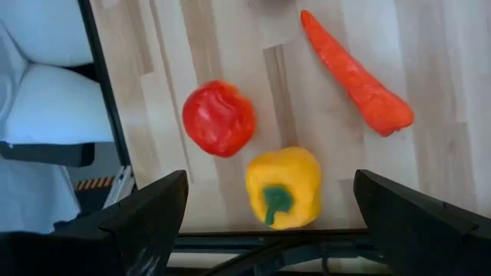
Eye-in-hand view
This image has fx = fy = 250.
Q: Quick one: fingertip distance to the yellow pepper at <283, 186> in mm? A rough figure will do. Digits only.
A: 106
Q: From the wrist camera's point of view, how high or low is the carrot relative to the gripper's aim in mm? A rough figure will do.
A: up: 32
Q: Is the red pepper at <219, 117> inside 60 millimeters of the manipulator's finger tips?
A: no
Q: How far forward, along the gripper's axis, is the carrot from the tips of the jaws in mm? A rough figure will do. Digits only.
A: 131
Q: Left/right offset of the carrot with respect to the end effector in mm? A rough figure will do.
A: right: 83
